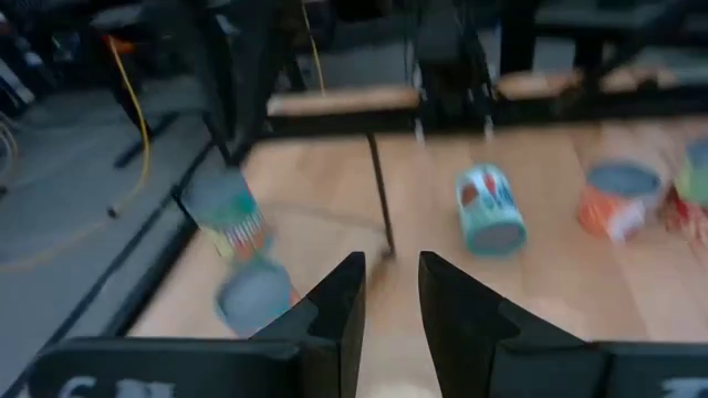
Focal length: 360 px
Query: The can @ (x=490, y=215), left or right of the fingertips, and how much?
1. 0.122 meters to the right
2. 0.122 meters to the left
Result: 1
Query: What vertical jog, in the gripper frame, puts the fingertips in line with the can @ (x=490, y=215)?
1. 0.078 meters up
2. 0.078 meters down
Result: 2
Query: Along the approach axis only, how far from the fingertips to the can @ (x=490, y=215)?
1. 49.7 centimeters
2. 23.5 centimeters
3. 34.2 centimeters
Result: 2
